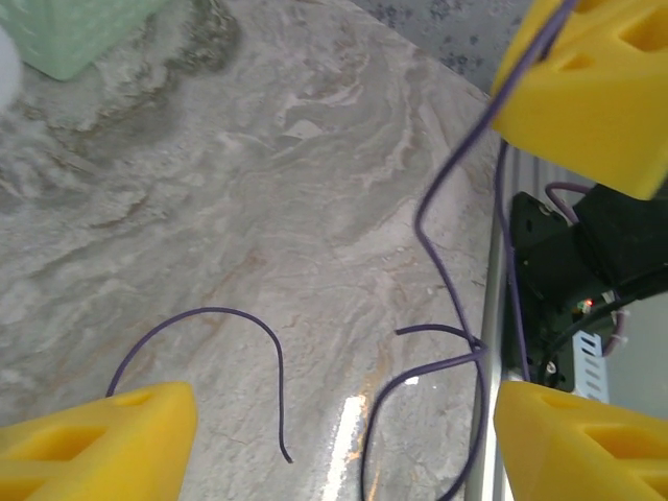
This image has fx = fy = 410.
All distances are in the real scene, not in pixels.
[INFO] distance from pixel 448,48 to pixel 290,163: 14 inches
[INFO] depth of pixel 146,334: 9 inches
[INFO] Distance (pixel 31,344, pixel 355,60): 15 inches
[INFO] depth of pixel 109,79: 11 inches
